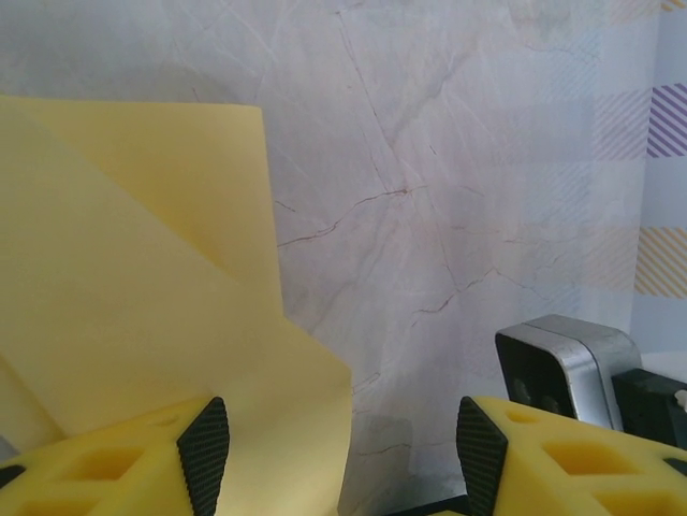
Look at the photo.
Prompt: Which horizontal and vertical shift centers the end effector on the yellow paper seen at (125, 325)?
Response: Correction is 40 mm left and 28 mm up.

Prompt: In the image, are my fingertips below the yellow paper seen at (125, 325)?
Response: Yes.

